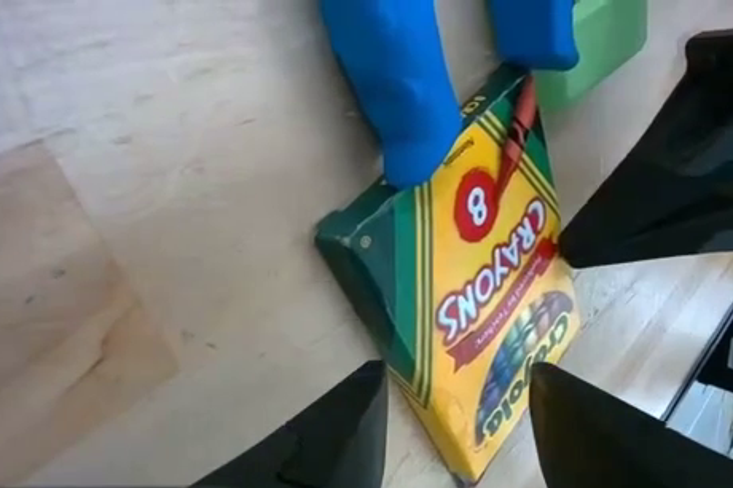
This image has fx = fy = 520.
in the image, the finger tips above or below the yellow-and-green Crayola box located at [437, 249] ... Below.
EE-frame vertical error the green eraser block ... Up: 2.9 inches.
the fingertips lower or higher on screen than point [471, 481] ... Higher.
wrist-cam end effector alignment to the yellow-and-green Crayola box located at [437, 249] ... Left: 0.2 inches; up: 0.9 inches.
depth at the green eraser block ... 6.3 inches.
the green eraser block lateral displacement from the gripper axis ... Right: 2.1 inches.
